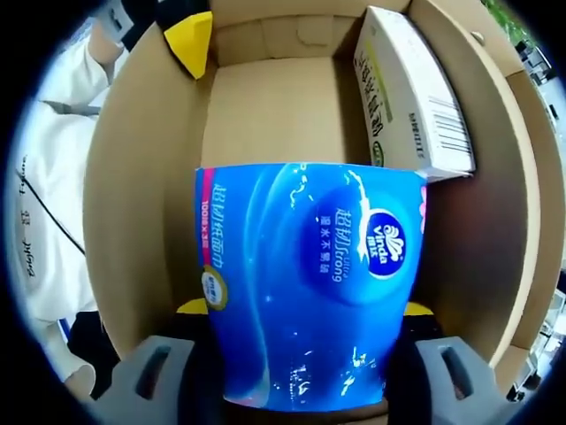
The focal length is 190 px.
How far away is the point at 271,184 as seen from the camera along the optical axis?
6.0 centimetres

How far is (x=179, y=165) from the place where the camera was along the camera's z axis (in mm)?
93

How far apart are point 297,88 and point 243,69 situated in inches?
2.11

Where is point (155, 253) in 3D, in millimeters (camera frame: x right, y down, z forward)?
(-71, 19, 72)

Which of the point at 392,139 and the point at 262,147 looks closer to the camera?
the point at 392,139

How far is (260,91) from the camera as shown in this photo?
118 millimetres

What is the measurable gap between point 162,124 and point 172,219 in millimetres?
54

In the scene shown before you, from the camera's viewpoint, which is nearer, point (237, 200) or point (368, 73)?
point (237, 200)

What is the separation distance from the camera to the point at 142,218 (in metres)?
0.064

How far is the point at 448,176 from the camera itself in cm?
6.1

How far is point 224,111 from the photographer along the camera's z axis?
118 millimetres

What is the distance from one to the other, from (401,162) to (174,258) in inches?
5.13

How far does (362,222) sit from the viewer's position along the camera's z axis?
0.056 m

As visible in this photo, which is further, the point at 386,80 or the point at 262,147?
the point at 262,147

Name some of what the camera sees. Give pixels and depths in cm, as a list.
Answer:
- open cardboard box [141,195]: 6.3 cm
- blue tissue pack [309,283]: 5.7 cm
- white carton [411,93]: 5.7 cm

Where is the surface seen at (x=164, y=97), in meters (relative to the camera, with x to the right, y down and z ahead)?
(-0.074, -0.065, 0.067)

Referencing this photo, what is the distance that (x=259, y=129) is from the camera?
0.387 feet

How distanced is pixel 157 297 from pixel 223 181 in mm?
71
